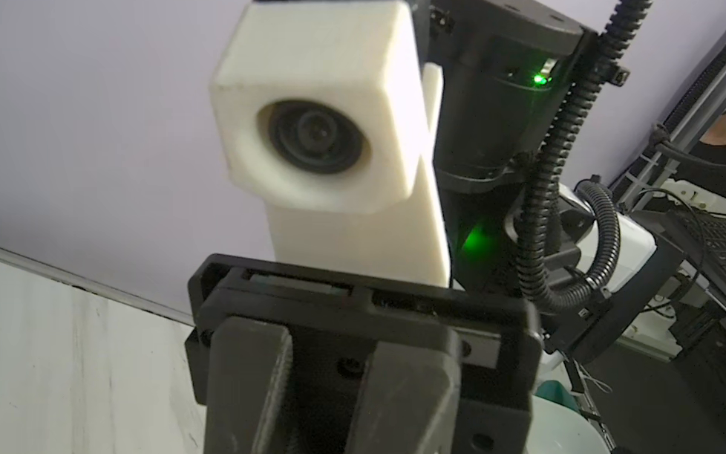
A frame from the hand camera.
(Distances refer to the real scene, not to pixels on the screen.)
How far are pixel (473, 416) and pixel (19, 439) from each other?
Approx. 21.9 inches.

Depth difference? pixel (508, 67) vs. pixel (229, 135).
Approx. 3.3 inches.

I'm wondering how far pixel (508, 67) is from pixel (3, 33).
Approx. 26.0 inches.

Pick the farther one: pixel (473, 416) or pixel (19, 439).
Pixel (19, 439).

Next: depth of pixel (3, 33) minus depth of pixel (382, 235).
Approx. 17.6 inches.

